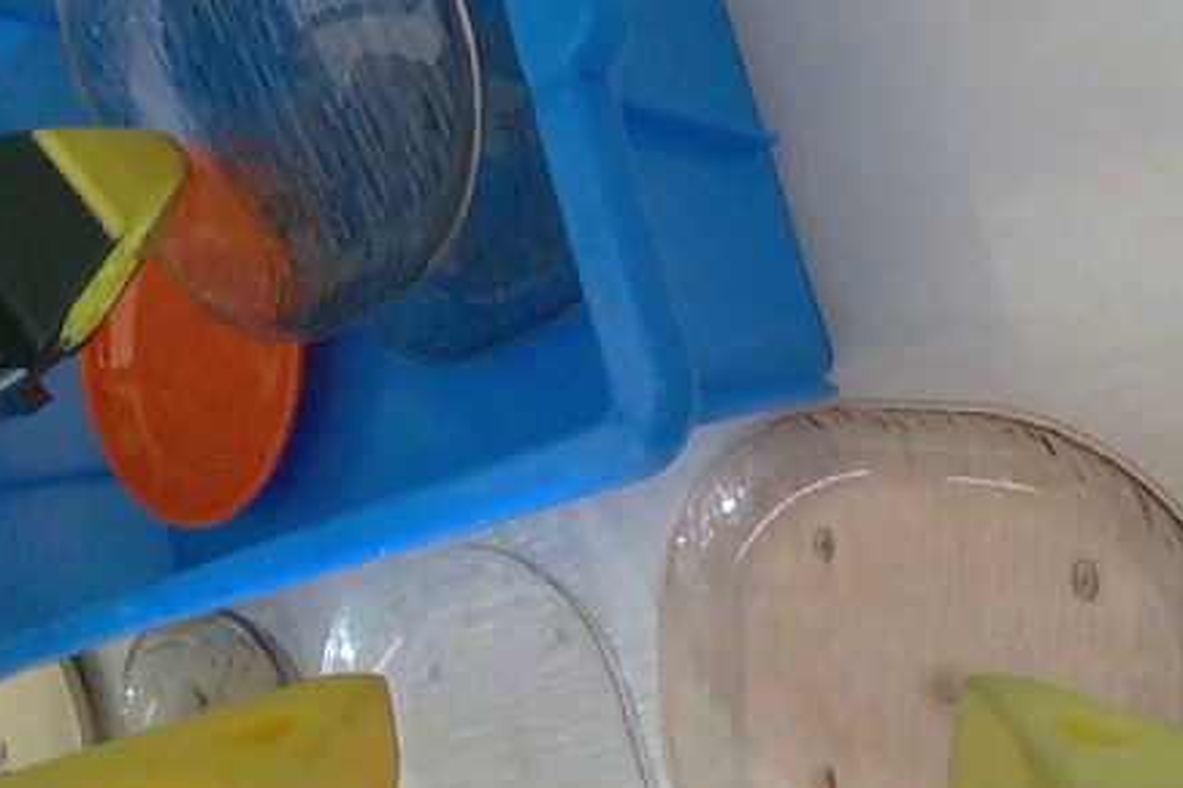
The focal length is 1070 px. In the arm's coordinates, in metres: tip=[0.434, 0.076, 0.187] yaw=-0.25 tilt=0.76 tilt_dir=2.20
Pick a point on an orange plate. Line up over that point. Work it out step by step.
Orange plate: pixel (193, 402)
Going straight down, the gripper lands at: (1134, 494)
Offset right in the picture ≈ -0.351 m
Offset up in the picture ≈ 0.006 m
Picture right, in the arm's axes = (cos(yaw), sin(yaw)) = (cos(-0.25), sin(-0.25)) = (0.969, -0.247)
Picture up, in the arm's axes = (-sin(yaw), cos(yaw)) = (0.247, 0.969)
Move = offset right * picture right + offset up * picture up = -0.351 * (0.969, -0.247) + 0.006 * (0.247, 0.969) = (-0.339, 0.093) m
Target = tip + move = (0.434, 0.076) + (-0.339, 0.093) = (0.095, 0.169) m
Length of the move = sqrt((-0.339)^2 + 0.093^2) = 0.352 m
Lined up to begin with (within 0.02 m)? 0.352 >= 0.02, so no
